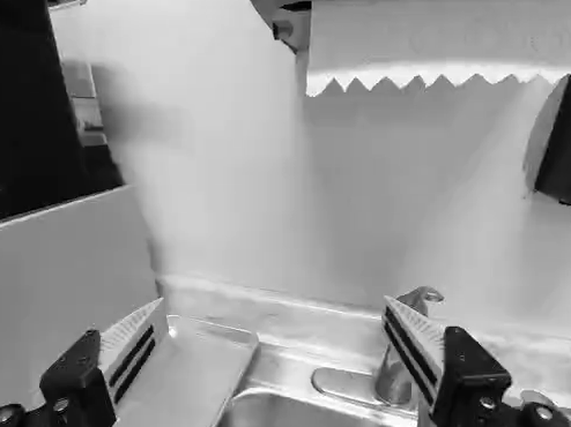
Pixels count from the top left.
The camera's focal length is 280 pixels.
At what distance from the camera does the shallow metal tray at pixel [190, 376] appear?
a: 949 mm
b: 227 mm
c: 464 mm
c: 464 mm

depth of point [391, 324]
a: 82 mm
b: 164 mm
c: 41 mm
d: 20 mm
b: 164 mm

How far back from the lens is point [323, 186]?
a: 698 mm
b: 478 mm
b: 478 mm

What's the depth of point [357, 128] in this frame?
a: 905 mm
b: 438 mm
b: 438 mm

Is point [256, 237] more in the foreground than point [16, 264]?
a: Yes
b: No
b: No

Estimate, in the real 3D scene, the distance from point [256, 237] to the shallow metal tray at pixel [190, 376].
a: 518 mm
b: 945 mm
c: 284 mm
c: 284 mm

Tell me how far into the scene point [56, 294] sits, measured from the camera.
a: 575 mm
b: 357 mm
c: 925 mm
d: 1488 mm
b: 357 mm

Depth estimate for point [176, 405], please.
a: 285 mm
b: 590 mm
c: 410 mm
c: 410 mm

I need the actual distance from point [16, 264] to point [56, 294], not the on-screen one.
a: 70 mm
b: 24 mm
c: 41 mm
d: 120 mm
a: 70 mm

